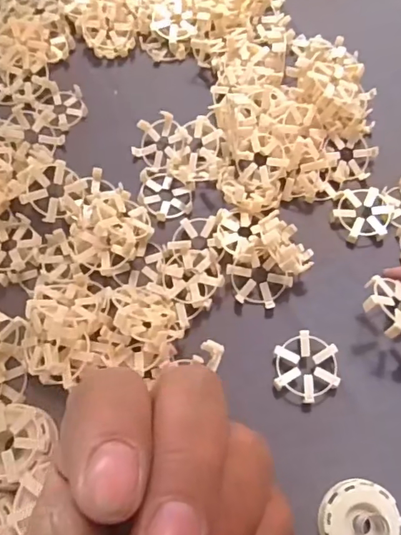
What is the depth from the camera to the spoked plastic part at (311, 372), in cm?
44.7
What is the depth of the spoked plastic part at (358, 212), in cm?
51.9
